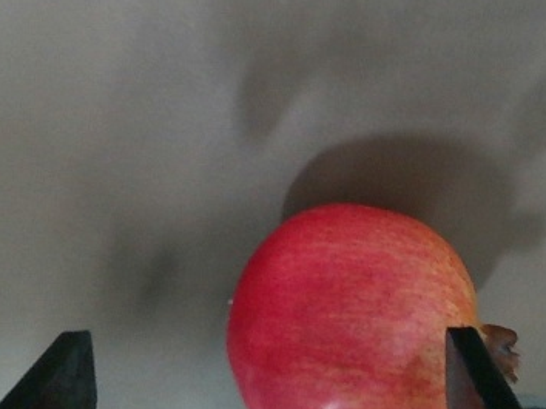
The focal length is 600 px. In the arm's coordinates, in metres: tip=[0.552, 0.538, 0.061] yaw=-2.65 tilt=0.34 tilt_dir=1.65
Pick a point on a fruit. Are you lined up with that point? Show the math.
Fruit: at (350, 331)
Where the gripper would land: (271, 340)
Offset right in the picture ≈ 0.022 m
Offset up in the picture ≈ 0.007 m
Picture right, in the arm's axes = (cos(yaw), sin(yaw)) = (cos(-2.65), sin(-2.65)) = (-0.882, -0.472)
Picture up, in the arm's axes = (-sin(yaw), cos(yaw)) = (0.472, -0.882)
Move = offset right * picture right + offset up * picture up = 0.022 * (-0.882, -0.472) + 0.007 * (0.472, -0.882) = (-0.016, -0.017) m
Target = tip + move = (0.552, 0.538) + (-0.016, -0.017) = (0.536, 0.521) m
Distance to move = sqrt((-0.016)^2 + (-0.017)^2) = 0.023 m
Lined up (within 0.02 m)? 0.023 >= 0.02, so no
